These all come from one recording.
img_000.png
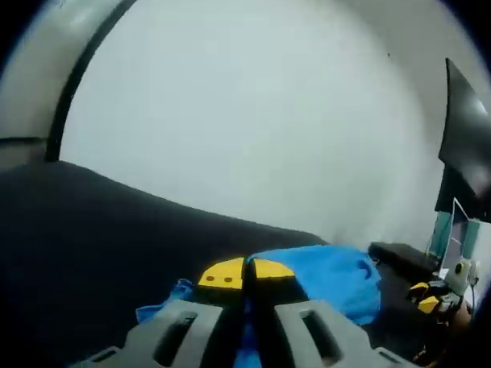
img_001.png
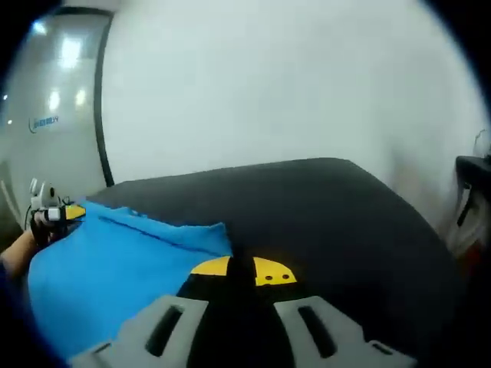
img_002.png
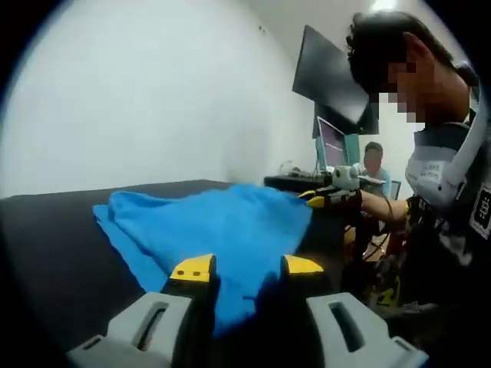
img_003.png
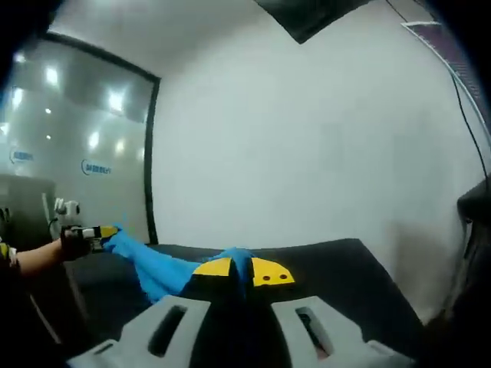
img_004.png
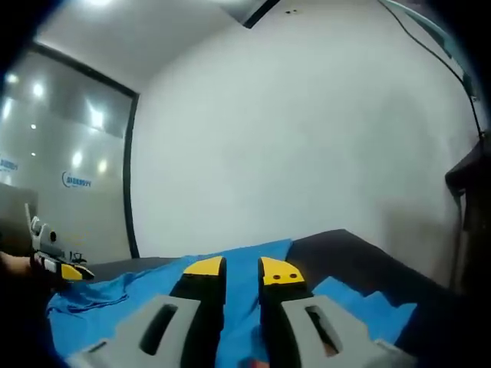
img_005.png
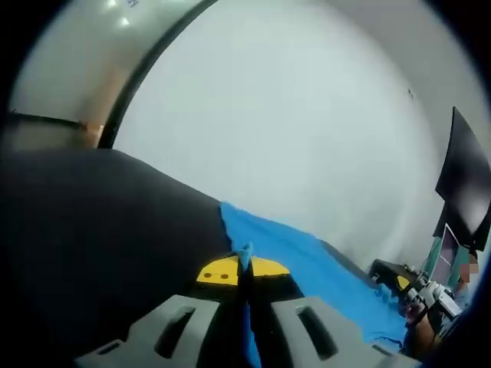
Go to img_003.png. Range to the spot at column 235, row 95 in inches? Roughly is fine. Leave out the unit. 33
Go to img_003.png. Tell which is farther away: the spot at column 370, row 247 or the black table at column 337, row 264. spot at column 370, row 247
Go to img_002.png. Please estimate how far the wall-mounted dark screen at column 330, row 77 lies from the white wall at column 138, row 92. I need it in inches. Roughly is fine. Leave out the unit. 33
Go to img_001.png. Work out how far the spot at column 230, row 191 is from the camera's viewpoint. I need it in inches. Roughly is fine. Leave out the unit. 12
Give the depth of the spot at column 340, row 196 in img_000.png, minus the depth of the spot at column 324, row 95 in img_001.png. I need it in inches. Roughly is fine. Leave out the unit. 16
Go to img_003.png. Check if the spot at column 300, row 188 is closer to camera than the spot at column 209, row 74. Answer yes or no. Yes.
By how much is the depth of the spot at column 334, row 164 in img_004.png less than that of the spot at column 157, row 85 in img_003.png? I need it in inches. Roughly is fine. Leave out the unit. 28
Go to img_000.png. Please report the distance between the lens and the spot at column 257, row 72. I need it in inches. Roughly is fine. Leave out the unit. 22
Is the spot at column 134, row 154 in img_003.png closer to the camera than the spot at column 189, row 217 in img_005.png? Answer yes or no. No.
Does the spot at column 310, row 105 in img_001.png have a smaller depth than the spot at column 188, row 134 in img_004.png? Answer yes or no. Yes.
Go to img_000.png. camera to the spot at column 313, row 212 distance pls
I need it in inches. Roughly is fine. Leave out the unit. 30
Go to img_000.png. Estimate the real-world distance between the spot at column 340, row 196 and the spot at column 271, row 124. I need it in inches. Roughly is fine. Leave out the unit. 20
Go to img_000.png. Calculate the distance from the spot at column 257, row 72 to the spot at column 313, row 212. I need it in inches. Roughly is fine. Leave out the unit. 26
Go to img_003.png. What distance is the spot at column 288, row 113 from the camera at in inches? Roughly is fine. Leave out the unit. 27
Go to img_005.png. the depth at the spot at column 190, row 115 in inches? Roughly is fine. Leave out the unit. 23
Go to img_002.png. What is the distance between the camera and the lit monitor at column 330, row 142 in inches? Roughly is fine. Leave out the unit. 27
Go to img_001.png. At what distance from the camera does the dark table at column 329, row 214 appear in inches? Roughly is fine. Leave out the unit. 6
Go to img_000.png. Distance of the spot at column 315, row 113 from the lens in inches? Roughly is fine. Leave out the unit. 26
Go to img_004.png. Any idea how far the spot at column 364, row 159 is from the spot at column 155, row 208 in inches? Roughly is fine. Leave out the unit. 44
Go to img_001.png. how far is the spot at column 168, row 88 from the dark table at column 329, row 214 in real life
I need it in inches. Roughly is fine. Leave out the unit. 27
